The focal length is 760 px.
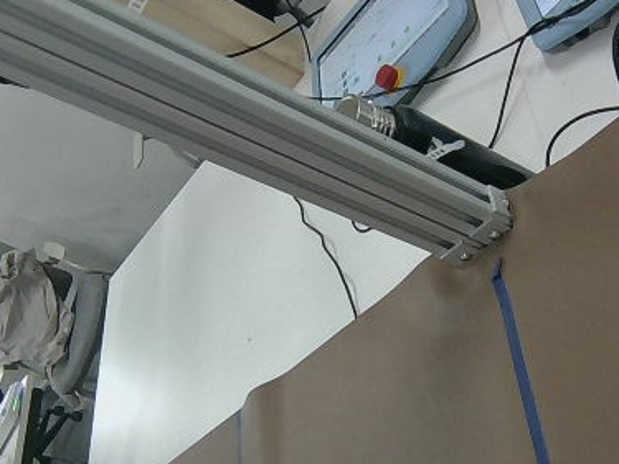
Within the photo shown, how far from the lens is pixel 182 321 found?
54.15 inches

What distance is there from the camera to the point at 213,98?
469 mm

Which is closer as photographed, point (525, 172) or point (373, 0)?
point (525, 172)

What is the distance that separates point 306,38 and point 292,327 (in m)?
0.500

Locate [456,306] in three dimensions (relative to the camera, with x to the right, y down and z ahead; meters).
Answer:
(0.119, 0.060, 0.612)

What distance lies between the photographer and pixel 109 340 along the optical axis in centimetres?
168.7

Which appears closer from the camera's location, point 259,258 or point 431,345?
point 431,345

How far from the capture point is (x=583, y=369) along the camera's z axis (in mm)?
487

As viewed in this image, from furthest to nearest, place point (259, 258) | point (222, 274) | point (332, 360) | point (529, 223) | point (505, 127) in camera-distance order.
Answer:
point (222, 274) > point (259, 258) > point (505, 127) > point (332, 360) > point (529, 223)

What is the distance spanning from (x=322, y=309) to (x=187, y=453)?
0.812 feet

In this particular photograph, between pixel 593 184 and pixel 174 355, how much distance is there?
0.968m

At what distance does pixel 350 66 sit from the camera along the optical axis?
1.070 m

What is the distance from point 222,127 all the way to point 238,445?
471mm

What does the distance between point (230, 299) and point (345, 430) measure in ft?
1.904

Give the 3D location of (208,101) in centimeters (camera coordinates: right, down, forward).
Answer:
(-6.0, -7.8, 47.0)

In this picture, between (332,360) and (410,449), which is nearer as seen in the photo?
(410,449)

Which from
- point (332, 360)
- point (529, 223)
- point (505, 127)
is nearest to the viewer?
point (529, 223)

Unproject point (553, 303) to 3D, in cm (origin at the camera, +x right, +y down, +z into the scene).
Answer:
(17.2, 5.0, 52.6)

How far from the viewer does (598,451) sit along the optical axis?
1.502 ft

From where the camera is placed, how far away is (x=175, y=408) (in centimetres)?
127.9

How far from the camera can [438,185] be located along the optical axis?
54.2cm

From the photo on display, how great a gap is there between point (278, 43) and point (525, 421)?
87.8 centimetres

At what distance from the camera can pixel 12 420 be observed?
7.357 ft
